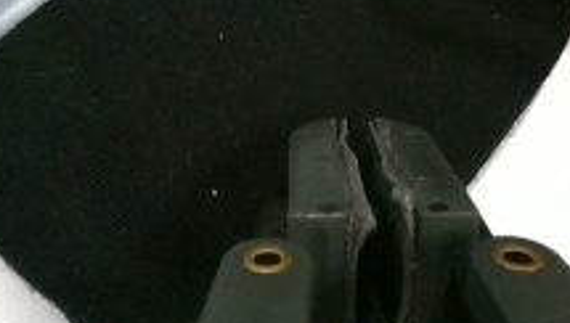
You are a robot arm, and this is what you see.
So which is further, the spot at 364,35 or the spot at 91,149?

the spot at 364,35

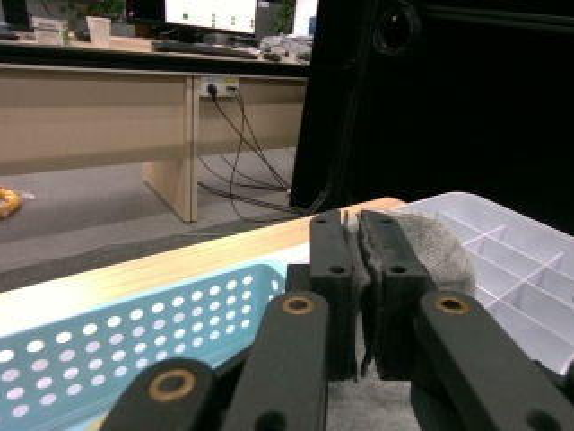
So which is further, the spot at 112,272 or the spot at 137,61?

the spot at 137,61

